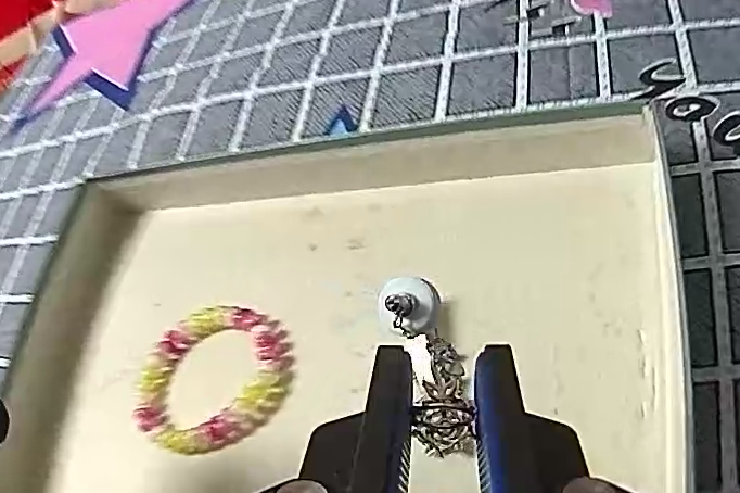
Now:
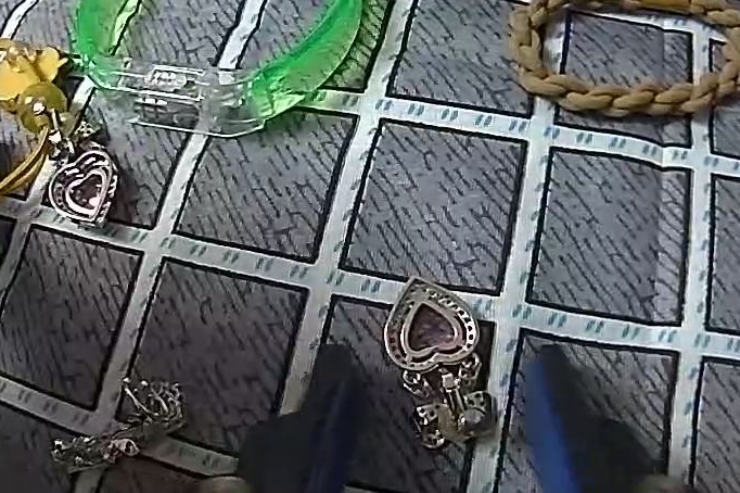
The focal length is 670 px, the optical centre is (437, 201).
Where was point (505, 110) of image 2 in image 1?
out of view
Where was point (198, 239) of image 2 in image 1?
out of view
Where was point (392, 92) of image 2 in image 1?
out of view
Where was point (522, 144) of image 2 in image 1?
out of view
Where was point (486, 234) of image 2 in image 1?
out of view
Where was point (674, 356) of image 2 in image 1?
out of view
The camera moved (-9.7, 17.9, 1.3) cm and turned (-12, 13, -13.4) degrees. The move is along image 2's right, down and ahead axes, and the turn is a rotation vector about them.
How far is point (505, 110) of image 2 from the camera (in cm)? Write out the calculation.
In image 1: out of view, so can't triangulate
Estimated depth ≈ 15.4 cm
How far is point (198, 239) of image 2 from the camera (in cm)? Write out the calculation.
In image 1: out of view, so can't triangulate
Estimated depth ≈ 14.1 cm
